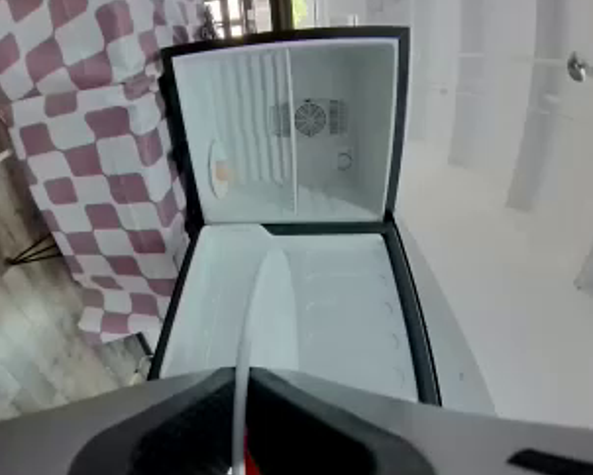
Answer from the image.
In this image, the depth of point (295,108) is roughly 0.714 m.
Along the camera's viewing axis, point (240,46) is 0.458 m out.
The camera is separated from point (199,240) by 0.552 m.
The direct distance between point (201,393) and point (295,108) works out to 0.733 m.
Between point (169,197) and point (201,393), the one lying at greater depth is point (169,197).
The distance from the camera to point (2,246) is 0.720 m.
